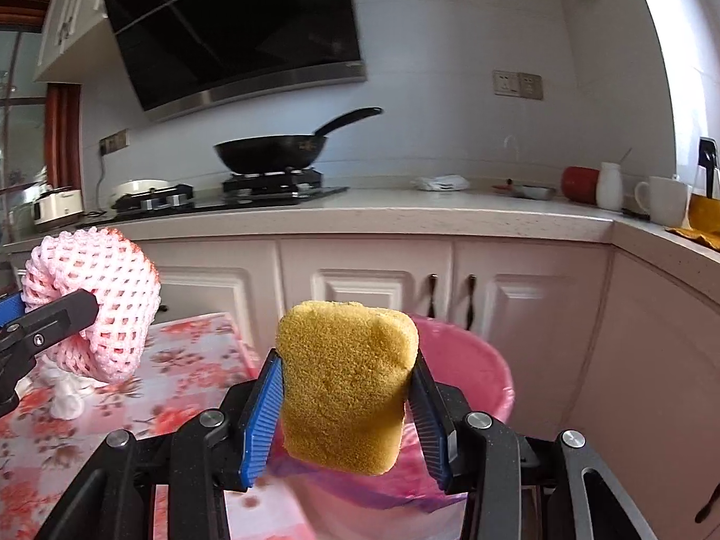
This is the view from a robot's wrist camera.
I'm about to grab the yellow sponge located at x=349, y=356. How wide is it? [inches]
Roughly 1.7 in
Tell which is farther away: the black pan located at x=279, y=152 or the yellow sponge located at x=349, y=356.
The black pan
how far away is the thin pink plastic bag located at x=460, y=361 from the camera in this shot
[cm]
Roughly 36.6 cm
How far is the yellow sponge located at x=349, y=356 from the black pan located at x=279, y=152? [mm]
Roughly 708 mm
